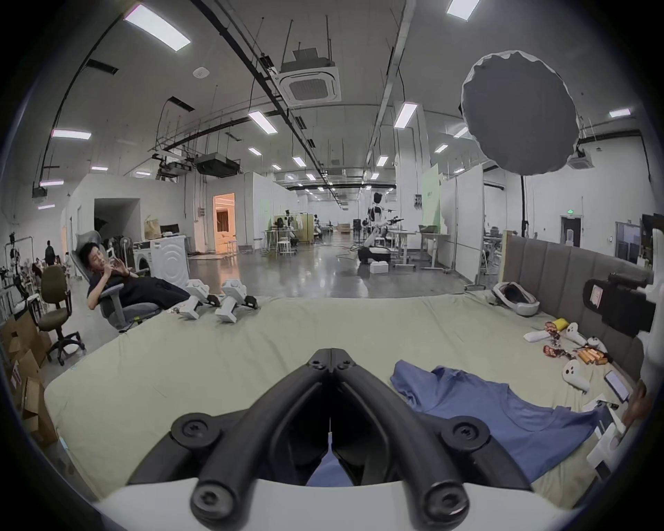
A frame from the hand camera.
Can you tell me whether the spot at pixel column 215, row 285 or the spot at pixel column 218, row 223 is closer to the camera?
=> the spot at pixel column 215, row 285
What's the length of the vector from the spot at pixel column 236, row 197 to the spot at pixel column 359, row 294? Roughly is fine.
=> 6.3 meters
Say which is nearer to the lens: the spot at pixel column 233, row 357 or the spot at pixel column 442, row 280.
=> the spot at pixel column 233, row 357
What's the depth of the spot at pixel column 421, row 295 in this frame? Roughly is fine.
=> 2.3 meters
